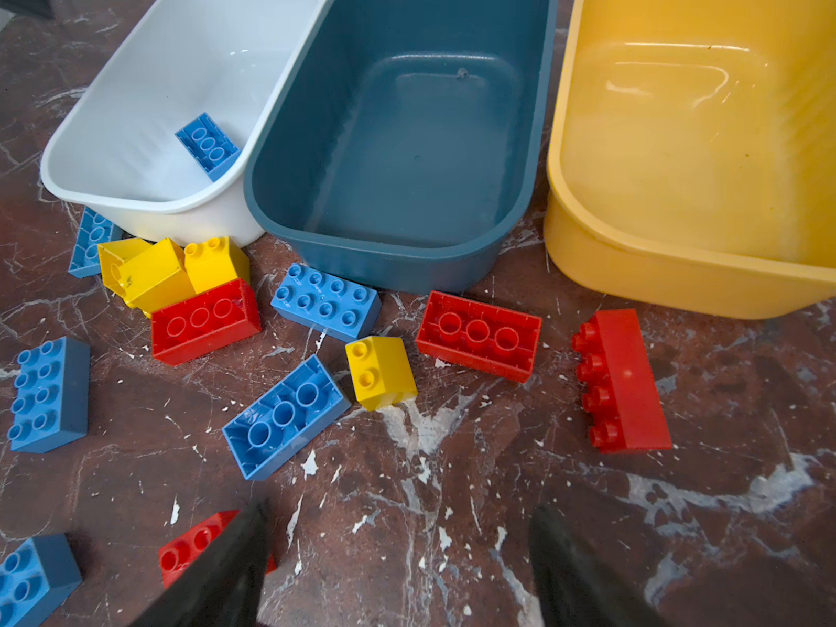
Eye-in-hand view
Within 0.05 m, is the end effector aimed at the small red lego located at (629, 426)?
no

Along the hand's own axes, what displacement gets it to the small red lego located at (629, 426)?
right 0.106 m, then down 0.026 m, then forward 0.062 m

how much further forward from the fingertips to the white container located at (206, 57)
0.351 m

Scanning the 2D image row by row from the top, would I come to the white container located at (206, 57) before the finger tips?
yes

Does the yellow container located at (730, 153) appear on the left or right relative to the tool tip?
right

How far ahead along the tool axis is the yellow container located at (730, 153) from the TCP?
0.201 m

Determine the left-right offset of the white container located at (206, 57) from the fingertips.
left 0.188 m

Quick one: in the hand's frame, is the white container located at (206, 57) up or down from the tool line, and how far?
up 0.145 m

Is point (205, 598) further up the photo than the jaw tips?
no

